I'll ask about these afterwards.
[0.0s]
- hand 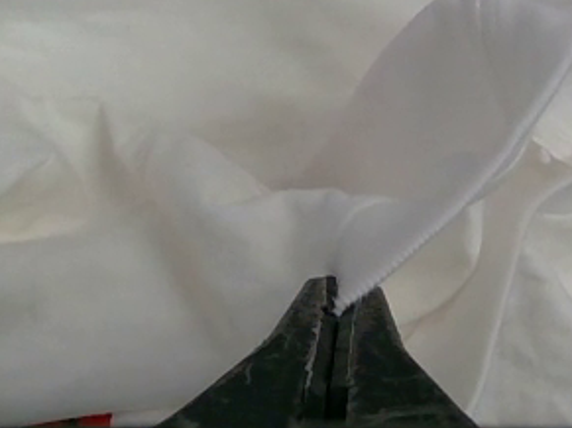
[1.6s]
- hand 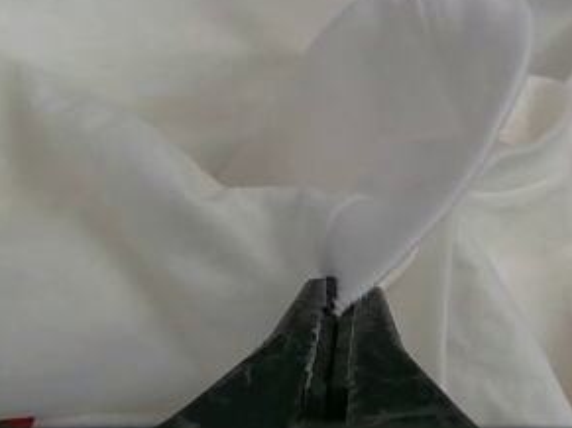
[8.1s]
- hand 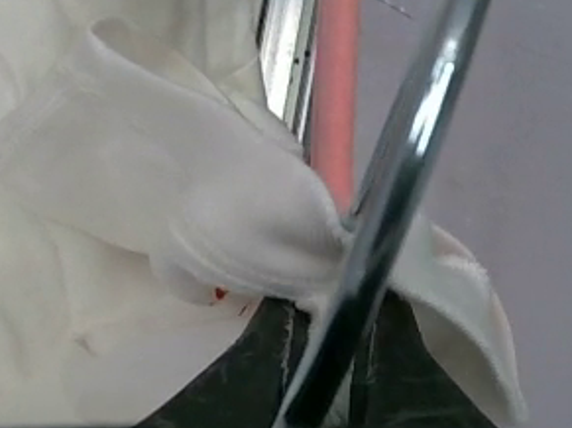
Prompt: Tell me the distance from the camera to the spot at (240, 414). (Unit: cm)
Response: 8.6

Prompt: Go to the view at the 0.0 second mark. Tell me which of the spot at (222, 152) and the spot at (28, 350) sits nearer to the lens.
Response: spot at (28, 350)

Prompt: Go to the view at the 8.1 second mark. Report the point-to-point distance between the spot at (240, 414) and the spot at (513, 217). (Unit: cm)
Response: 39.5

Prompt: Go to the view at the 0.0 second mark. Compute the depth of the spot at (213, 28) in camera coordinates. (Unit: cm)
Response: 25.7

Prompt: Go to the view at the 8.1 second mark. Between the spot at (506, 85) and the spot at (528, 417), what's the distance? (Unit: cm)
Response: 20.1

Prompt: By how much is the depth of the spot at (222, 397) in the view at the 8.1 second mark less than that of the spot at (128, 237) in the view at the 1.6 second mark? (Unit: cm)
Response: 13.5

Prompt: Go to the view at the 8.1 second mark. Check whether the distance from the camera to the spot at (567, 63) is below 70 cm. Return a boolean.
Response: True

